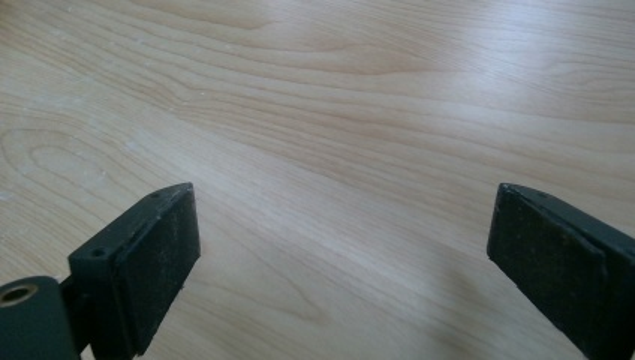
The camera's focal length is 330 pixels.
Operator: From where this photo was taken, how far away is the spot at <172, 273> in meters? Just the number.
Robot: 0.081
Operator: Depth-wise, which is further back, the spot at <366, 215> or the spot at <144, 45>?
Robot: spot at <144, 45>
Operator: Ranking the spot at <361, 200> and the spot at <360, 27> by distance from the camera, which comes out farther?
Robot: spot at <360, 27>
